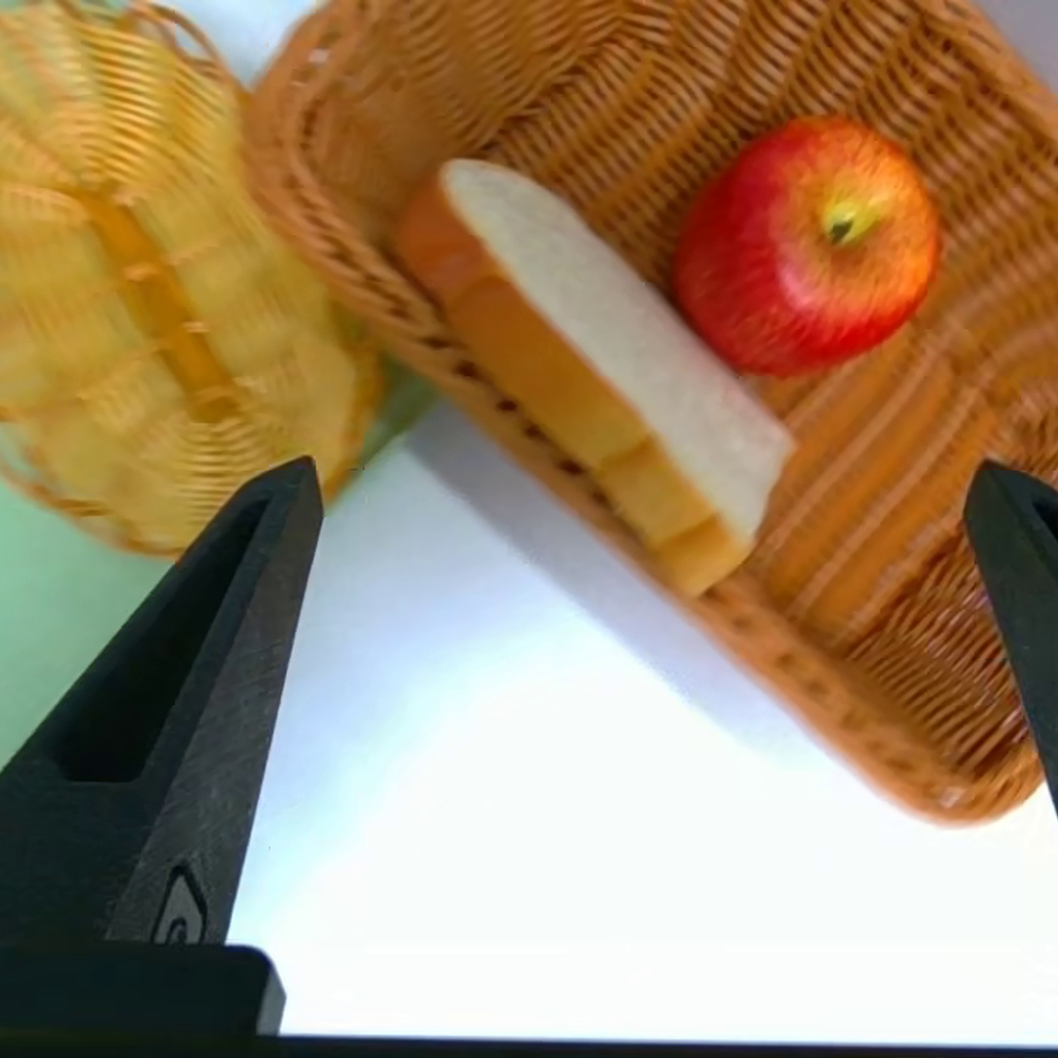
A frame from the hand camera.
Getting the apple to the bread slice means moving it which way on screen, right or left? Left.
Is the apple narrow enough to fit between gripper fingers that open to 100 mm? Answer yes or no. Yes.
